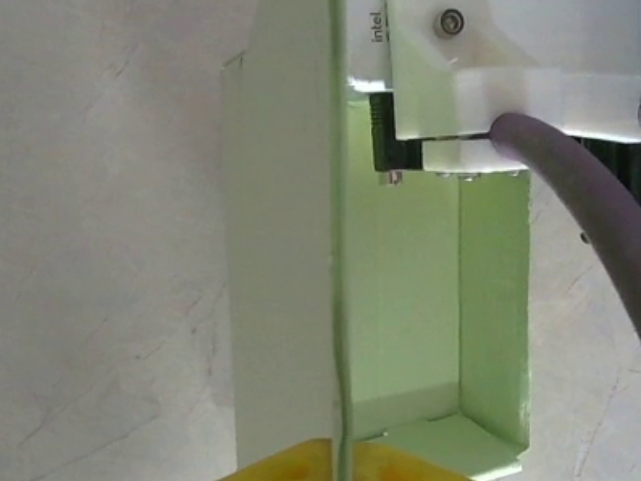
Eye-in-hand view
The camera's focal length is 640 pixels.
The image puts the box @ column 438, row 301 at a depth of 0.238 meters.
Along the camera's viewing axis, the point at column 596, row 472 is 0.289 meters out.
Comparing how far the point at column 565, row 20 and the point at column 575, row 234 are from the camera, the farther is the point at column 575, row 234.
From the viewpoint of this photo, the point at column 454, row 228 is 0.236 meters away.
In this image, the depth of the point at column 385, row 417 is roughly 0.238 meters.
